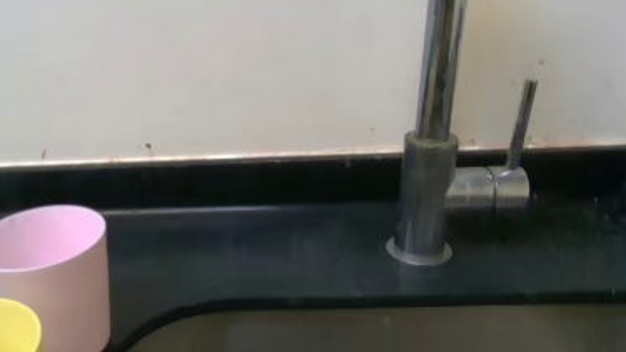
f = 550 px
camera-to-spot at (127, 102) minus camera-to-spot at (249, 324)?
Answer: About 9 cm
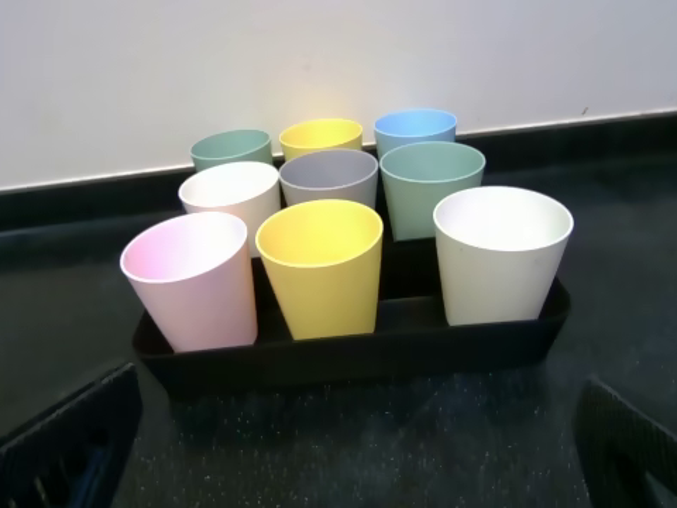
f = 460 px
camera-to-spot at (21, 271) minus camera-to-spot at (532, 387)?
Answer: About 16 cm
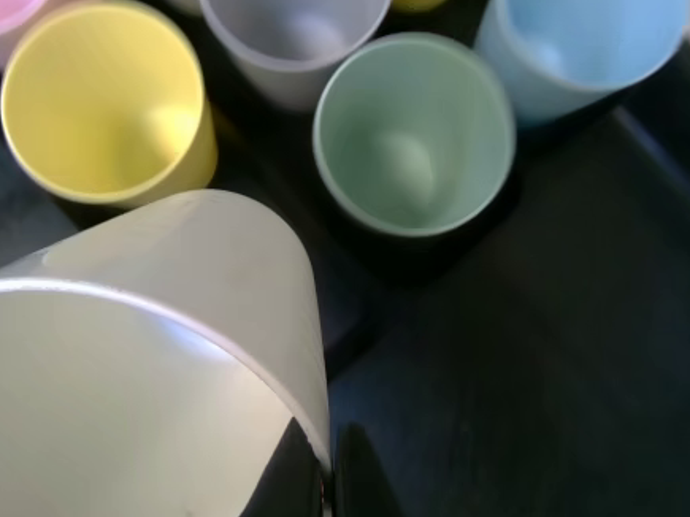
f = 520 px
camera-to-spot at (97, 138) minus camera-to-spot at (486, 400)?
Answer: About -4 cm
